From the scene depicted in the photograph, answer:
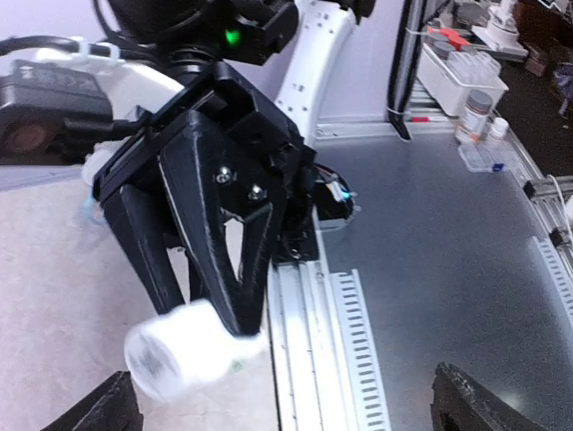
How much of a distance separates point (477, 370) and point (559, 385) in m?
0.15

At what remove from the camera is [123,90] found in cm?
13.2

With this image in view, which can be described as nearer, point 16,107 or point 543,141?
point 16,107

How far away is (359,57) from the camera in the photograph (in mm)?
590

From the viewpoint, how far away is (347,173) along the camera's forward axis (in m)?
0.60

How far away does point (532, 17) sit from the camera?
2360 millimetres

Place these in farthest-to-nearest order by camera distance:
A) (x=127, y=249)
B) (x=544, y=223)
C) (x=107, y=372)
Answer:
(x=544, y=223), (x=107, y=372), (x=127, y=249)

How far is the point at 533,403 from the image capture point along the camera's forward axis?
0.35 meters

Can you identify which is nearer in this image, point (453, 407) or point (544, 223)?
point (453, 407)

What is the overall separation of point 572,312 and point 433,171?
35.7cm

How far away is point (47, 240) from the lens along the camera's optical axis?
0.53 meters

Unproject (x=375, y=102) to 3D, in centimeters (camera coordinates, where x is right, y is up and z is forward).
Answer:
(18.0, 22.6, 67.1)

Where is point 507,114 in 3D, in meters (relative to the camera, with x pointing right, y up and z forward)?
(1.597, 0.728, 2.134)

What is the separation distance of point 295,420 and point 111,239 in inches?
15.49

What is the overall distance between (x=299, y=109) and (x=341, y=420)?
37.5 centimetres

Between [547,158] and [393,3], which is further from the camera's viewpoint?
[547,158]

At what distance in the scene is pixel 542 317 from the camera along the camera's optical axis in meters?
0.43

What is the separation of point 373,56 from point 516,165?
1.206ft

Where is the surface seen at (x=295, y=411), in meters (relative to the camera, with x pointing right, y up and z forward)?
(0.012, -0.233, 0.376)

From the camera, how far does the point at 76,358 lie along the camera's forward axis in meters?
0.41

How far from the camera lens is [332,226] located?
537mm

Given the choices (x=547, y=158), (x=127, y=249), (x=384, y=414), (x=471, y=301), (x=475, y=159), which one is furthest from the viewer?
(x=547, y=158)

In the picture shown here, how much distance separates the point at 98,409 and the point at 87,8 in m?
0.59
